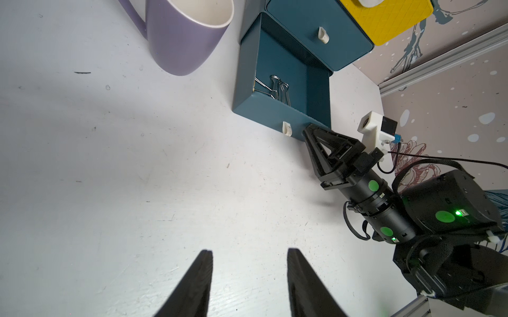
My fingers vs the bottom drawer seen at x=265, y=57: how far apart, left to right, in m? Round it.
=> 0.03 m to the right
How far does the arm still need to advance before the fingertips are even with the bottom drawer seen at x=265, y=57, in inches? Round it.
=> approx. 14 in
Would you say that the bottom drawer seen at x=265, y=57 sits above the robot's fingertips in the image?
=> yes
